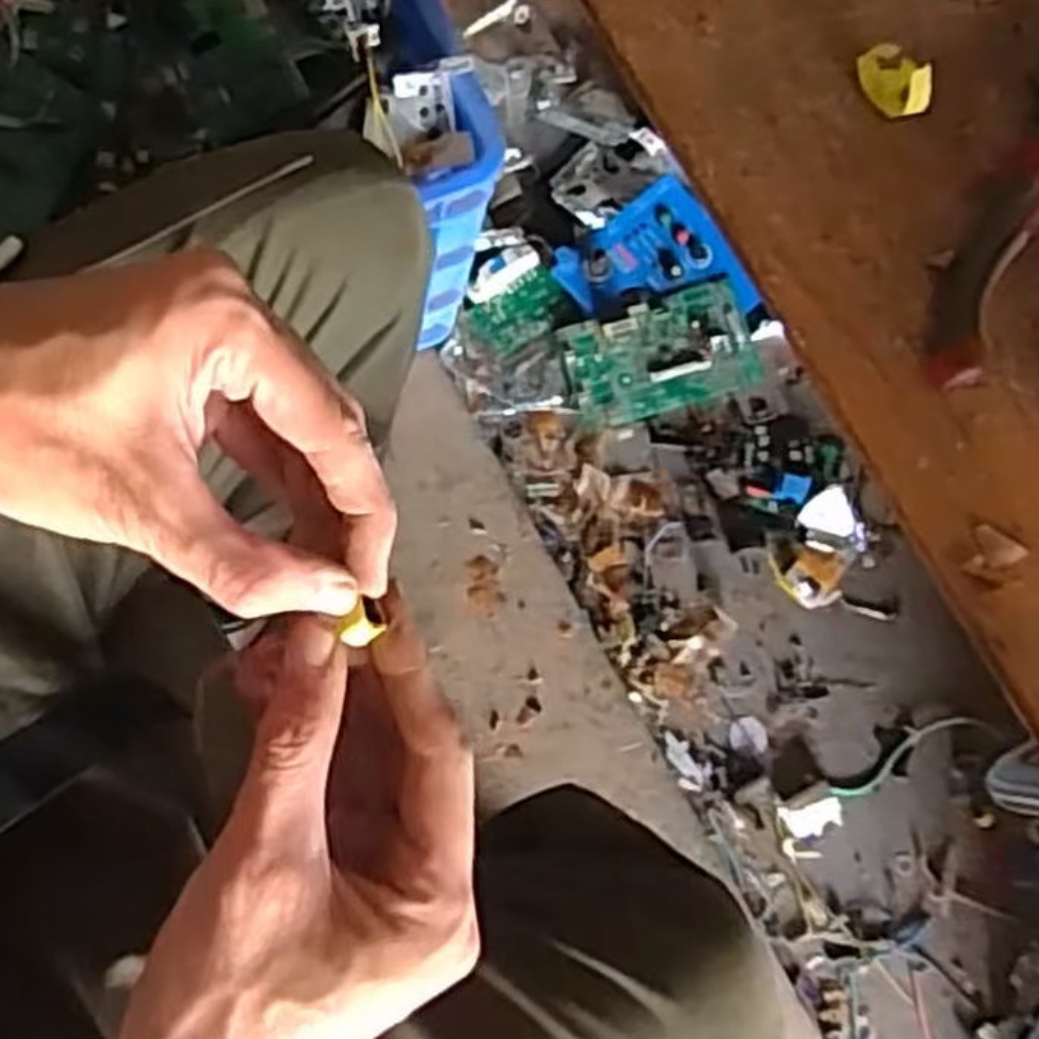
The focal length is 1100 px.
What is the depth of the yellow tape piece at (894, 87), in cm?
38.2
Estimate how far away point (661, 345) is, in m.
1.070
